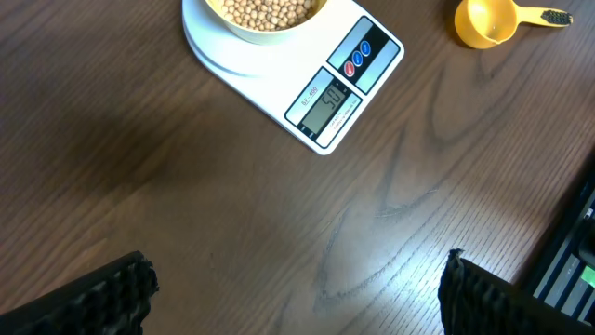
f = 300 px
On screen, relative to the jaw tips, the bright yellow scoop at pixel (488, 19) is higher.
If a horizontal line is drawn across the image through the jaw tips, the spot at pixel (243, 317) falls below it.
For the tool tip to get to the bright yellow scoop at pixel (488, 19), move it 21.2 centimeters right, 7.4 centimeters up and 30.7 centimeters forward.
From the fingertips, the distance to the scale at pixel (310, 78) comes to 24.6 centimeters.
